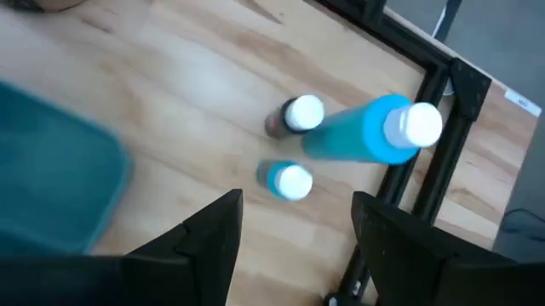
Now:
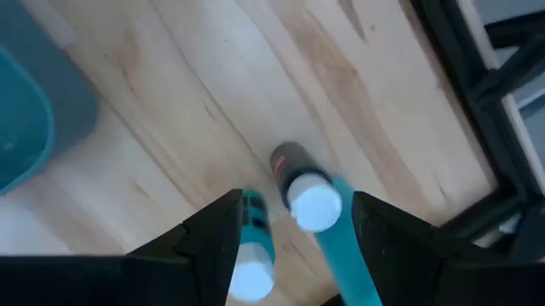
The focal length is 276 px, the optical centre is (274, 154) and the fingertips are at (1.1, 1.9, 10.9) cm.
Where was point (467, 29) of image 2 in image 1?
out of view
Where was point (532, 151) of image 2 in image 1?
[428, 36]
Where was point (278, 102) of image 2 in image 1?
[249, 90]
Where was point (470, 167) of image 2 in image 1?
[399, 67]
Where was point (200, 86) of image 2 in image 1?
[191, 104]
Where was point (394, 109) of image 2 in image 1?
[327, 56]
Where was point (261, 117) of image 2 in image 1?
[243, 105]
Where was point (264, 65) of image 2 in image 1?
[225, 69]
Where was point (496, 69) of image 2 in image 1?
out of view
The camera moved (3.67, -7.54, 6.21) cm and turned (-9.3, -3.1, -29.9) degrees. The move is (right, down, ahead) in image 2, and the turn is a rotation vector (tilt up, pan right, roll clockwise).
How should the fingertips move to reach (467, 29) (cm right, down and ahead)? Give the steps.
Same point in image 1: out of view, so can't triangulate
Depth by eye ≈ 21.5 cm
Right of the camera ≈ 15.3 cm
Down from the camera ≈ -9.9 cm
From the fingertips = (right, down, depth) - fingertips = (15.3, -9.9, 21.5) - (1.1, 1.9, 10.9) = (14.2, -11.8, 10.6) cm
Is that point where the fingertips would close? no
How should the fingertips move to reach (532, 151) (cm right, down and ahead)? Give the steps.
Same point in image 1: (428, 36)
Lens distortion: small
With the camera's turn undone = (428, 36) rotated by (9.3, 3.1, 29.9) degrees = (513, 85)
Disparity in y = 85 - 151 = -66 px
Pixels from centre = 85 - 154 = -69 px
Depth = (focal length · move down - pixels from centre · move ahead) / disparity = (276 · (-7.54) - (-69) · 6.21) / (-66) = (-2081.04 - (-428.49)) / (-66) = -1652.55 / (-66) = 25.0 cm
Right of the camera ≈ 23.7 cm
Down from the camera ≈ -0.2 cm
From the fingertips = (right, down, depth) - fingertips = (23.7, -0.2, 25.0) - (1.1, 1.9, 10.9) = (22.6, -2.1, 14.1) cm
Is that point where the fingertips would close? no
